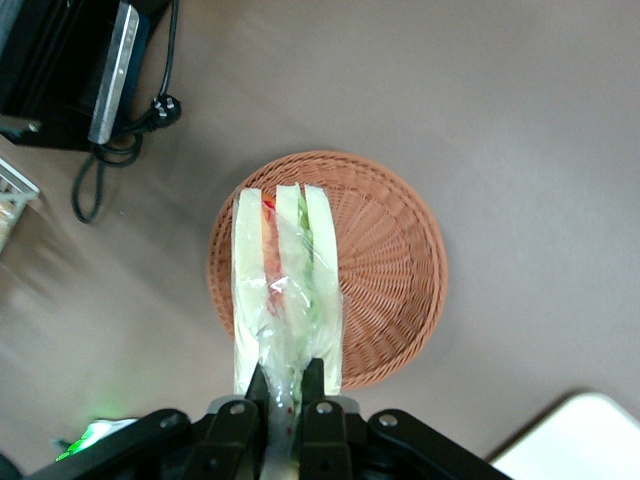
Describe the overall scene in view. A black gripper holds a sandwich in clear plastic wrap above a round woven basket on a plain greyish surface. A dark device with a black cable and plug sits at the upper left, and a white object with rounded corners is partly visible at the lower right. A green glow shows near the lower left.
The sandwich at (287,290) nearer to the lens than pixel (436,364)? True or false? true
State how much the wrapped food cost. The photo can't show its price.
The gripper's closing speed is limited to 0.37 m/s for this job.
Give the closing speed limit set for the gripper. 0.37 m/s
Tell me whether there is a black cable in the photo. Yes, a black cable is visible.
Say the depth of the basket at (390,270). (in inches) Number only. 19.3
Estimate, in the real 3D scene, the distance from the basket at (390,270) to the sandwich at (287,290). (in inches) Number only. 13.8
